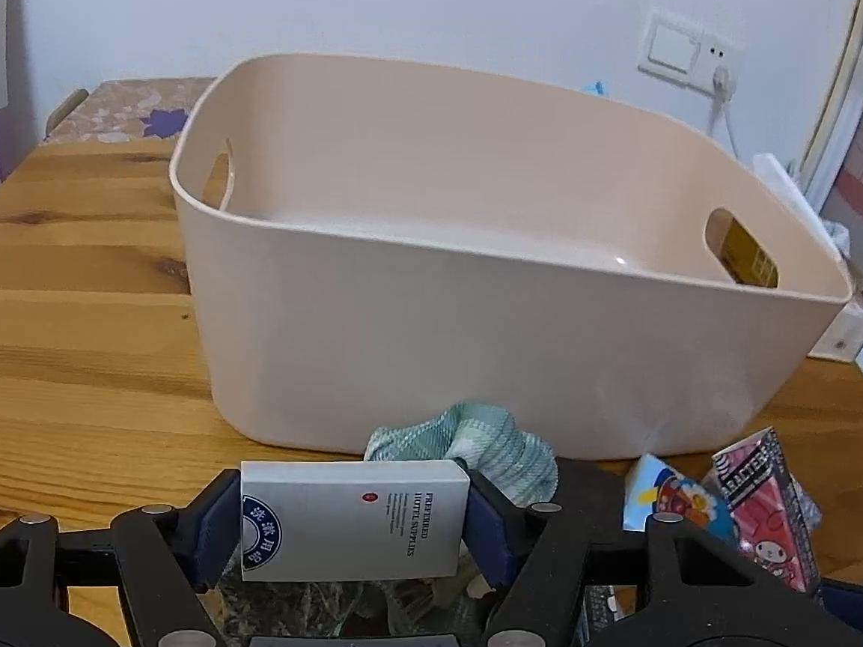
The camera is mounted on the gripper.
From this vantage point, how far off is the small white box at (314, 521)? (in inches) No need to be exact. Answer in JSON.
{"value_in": 5}
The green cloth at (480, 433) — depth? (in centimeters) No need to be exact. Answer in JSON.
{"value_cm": 18}
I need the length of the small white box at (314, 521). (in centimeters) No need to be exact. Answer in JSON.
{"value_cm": 5}
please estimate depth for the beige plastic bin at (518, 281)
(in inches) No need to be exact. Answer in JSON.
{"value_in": 6}
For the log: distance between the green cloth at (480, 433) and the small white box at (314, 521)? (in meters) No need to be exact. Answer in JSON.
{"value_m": 0.07}
